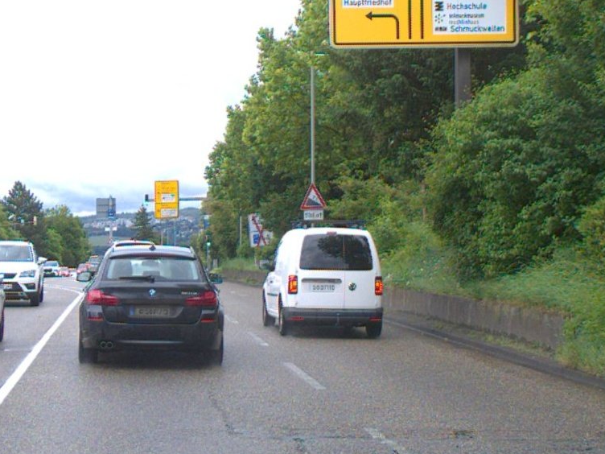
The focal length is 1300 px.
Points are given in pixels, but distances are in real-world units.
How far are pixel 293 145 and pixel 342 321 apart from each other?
2920cm

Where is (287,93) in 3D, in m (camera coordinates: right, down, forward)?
(-0.59, -4.78, 49.34)

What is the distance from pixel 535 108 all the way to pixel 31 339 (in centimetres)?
860

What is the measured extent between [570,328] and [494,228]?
5.02 metres

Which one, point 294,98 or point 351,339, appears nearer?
point 351,339

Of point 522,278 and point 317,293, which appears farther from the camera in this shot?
point 317,293

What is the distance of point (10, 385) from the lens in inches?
510

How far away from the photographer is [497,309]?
21.4 meters

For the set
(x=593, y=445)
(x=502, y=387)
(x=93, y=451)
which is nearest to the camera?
(x=93, y=451)

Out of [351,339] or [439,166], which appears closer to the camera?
[351,339]

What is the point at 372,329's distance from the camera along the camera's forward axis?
73.4 ft

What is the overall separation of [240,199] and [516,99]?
48.4 m

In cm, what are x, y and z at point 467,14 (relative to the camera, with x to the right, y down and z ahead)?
(312, -387, 2529)

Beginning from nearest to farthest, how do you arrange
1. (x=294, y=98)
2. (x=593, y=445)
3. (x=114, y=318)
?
(x=593, y=445) < (x=114, y=318) < (x=294, y=98)

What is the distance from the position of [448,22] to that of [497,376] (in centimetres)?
1142

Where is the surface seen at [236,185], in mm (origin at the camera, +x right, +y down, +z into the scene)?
(-3510, -2070, 68444)

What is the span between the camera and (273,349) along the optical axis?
58.4 ft

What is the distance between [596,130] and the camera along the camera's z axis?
20575 mm

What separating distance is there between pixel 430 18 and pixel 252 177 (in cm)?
3503

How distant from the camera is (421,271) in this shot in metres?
28.2

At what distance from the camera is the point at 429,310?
85.4ft

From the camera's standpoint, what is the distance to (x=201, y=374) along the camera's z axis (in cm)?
1491

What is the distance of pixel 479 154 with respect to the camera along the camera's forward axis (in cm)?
2143
